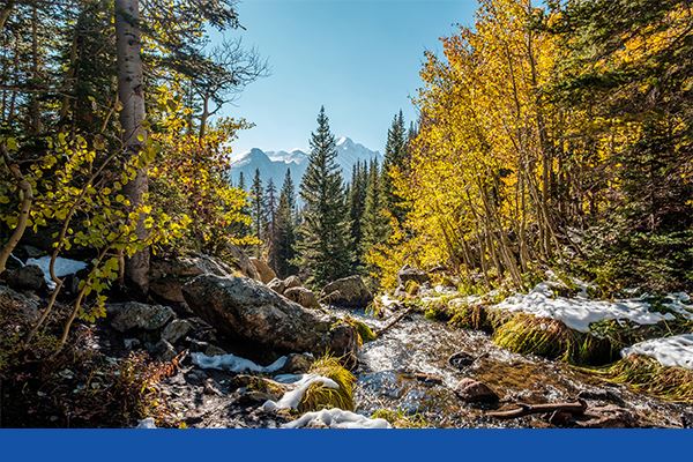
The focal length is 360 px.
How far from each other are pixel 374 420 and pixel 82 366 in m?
2.98

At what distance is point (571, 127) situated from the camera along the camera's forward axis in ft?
26.1

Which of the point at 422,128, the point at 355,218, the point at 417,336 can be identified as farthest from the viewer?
the point at 355,218

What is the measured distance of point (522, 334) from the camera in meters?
7.30

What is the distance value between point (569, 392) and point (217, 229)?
7.69 meters

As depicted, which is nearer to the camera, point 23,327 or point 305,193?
point 23,327

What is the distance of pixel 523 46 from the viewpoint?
852 centimetres

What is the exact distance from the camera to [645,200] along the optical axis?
6.80 metres

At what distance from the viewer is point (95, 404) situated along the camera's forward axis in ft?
10.1

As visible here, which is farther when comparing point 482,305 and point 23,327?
point 482,305

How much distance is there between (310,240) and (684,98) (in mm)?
23842

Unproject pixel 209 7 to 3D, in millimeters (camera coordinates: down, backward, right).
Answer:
(-3635, -5859, -2226)

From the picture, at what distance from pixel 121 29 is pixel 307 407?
591cm

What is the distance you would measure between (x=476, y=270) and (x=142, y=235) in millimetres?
12499

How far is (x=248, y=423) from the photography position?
3.51 metres

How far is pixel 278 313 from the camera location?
5754mm

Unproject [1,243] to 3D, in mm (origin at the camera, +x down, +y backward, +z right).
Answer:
(133, -3938, -3768)

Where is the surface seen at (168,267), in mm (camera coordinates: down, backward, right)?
(637, -6312, -3127)

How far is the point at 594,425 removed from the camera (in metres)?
4.17

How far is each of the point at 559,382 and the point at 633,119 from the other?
4090 mm

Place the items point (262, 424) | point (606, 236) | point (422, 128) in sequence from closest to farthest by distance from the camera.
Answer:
1. point (262, 424)
2. point (606, 236)
3. point (422, 128)

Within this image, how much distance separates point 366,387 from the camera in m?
5.43

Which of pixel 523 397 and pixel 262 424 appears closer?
pixel 262 424
